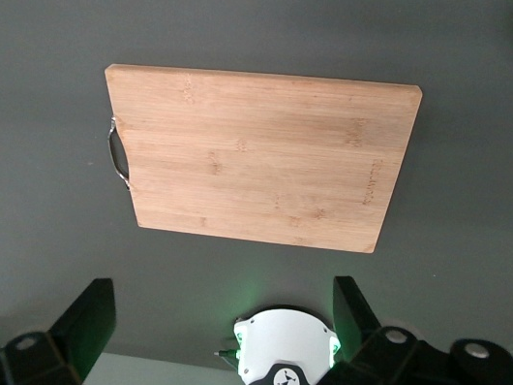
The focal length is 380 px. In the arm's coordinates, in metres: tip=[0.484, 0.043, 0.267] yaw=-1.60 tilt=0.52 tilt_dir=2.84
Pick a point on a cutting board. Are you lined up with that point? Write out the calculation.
Cutting board: at (240, 155)
Where the gripper would land: (275, 78)
Offset right in the image ≈ -0.039 m
Offset up in the image ≈ -0.096 m
Image right, in the arm's axes = (cos(yaw), sin(yaw)) = (cos(-1.60), sin(-1.60)) = (-0.029, -1.000)
Image up, in the arm's axes = (-sin(yaw), cos(yaw)) = (1.000, -0.029)
Move = offset right × image right + offset up × image up = -0.039 × (-0.029, -1.000) + (-0.096) × (1.000, -0.029) = (-0.095, 0.042) m
Goal = tip + move = (0.484, 0.043) + (-0.095, 0.042) = (0.389, 0.085) m
Distance to move = √((-0.095)² + 0.042²) = 0.104 m
Lined up (within 0.02 m)? 0.104 ≥ 0.02, so no
